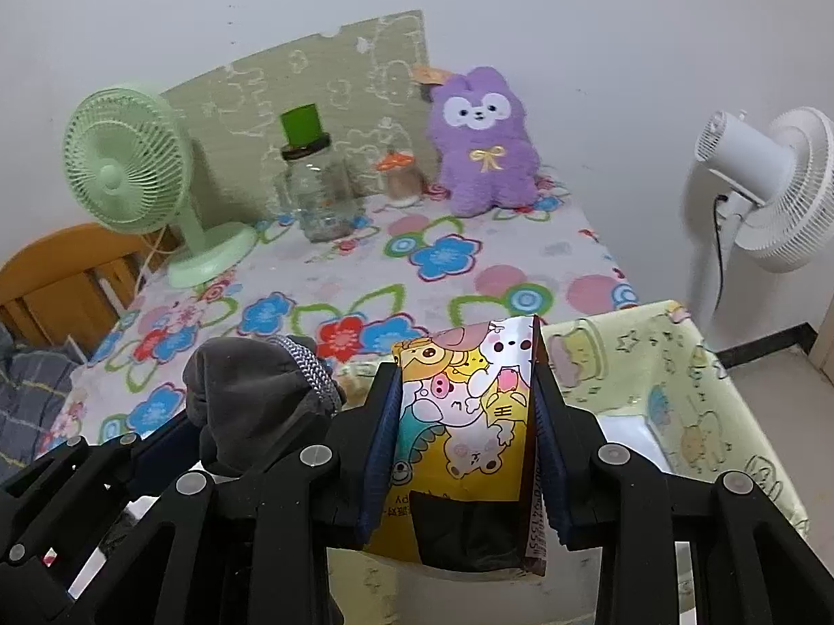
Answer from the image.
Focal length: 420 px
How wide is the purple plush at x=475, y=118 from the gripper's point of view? about 0.119 meters
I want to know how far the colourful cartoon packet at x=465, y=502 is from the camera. about 0.086 meters
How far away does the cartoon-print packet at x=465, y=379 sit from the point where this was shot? about 0.109 meters
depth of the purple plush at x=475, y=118 about 0.531 meters
